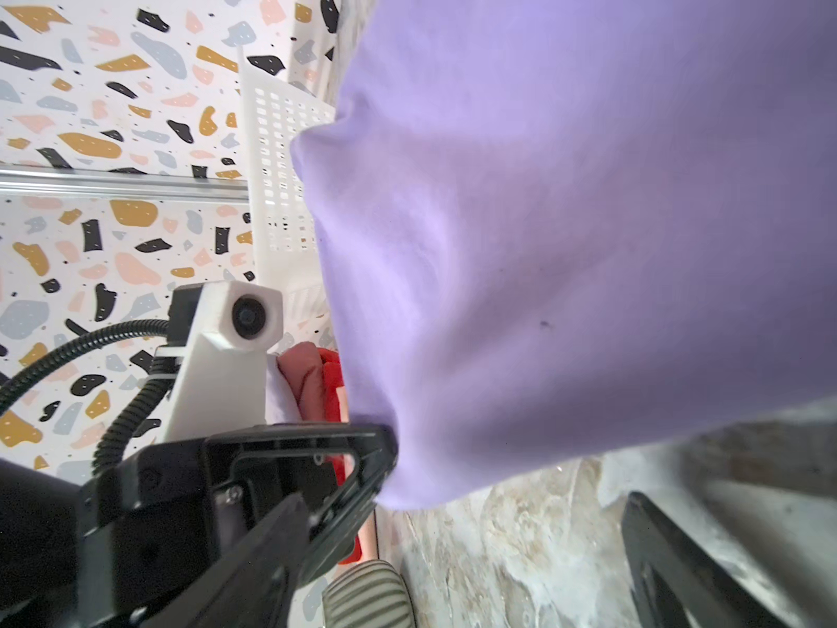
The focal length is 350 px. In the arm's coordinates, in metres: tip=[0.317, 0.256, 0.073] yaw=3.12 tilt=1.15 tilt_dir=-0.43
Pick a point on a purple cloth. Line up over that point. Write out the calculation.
Purple cloth: at (645, 208)
Spot straight below the gripper: (605, 462)
Gap right in the image ≈ 0.024 m
Gap up in the image ≈ 0.074 m
Image right, in the arm's axes = (cos(yaw), sin(yaw)) = (cos(3.12), sin(3.12)) = (-1.000, 0.022)
Image up, in the arm's axes = (-sin(yaw), cos(yaw)) = (-0.022, -1.000)
Move = gap right × image right + gap up × image up = 0.024 × (-1.000, 0.022) + 0.074 × (-0.022, -1.000) = (-0.026, -0.073) m
Target = tip + move = (0.317, 0.256) + (-0.026, -0.073) = (0.291, 0.183) m
Length of the move = √((-0.026)² + (-0.073)²) = 0.077 m
Lined up to begin with (within 0.02 m)? 0.077 ≥ 0.02, so no
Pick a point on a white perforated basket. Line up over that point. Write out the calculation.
White perforated basket: at (282, 110)
Spot straight below the gripper: (605, 462)
Gap right in the image ≈ -0.353 m
Gap up in the image ≈ 0.218 m
Image right, in the arm's axes = (cos(yaw), sin(yaw)) = (cos(3.12), sin(3.12)) = (-1.000, 0.022)
Image up, in the arm's axes = (-sin(yaw), cos(yaw)) = (-0.022, -1.000)
Move = gap right × image right + gap up × image up = -0.353 × (-1.000, 0.022) + 0.218 × (-0.022, -1.000) = (0.348, -0.226) m
Target = tip + move = (0.317, 0.256) + (0.348, -0.226) = (0.665, 0.030) m
Length of the move = √(0.348² + (-0.226)²) = 0.415 m
Lined up to begin with (within 0.02 m)? 0.415 ≥ 0.02, so no
